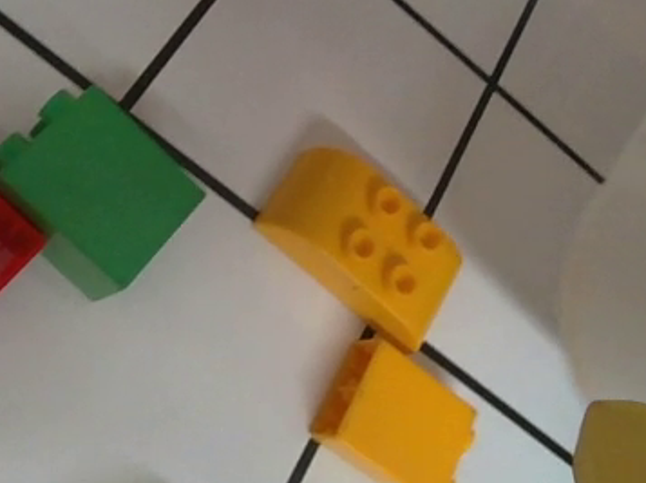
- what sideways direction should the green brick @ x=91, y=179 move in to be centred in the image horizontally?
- right
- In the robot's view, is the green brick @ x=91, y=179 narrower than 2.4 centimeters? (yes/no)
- no
